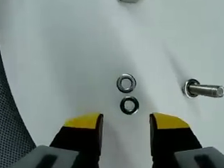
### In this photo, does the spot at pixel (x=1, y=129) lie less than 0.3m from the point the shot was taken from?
Yep.

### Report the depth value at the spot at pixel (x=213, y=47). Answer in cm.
About 14.6cm.

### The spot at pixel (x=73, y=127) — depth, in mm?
About 94mm.

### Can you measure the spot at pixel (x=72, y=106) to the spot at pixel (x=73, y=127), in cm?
About 7.3cm.

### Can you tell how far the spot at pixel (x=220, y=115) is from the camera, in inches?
About 5.8in.

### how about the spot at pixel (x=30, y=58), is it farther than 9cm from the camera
Yep.

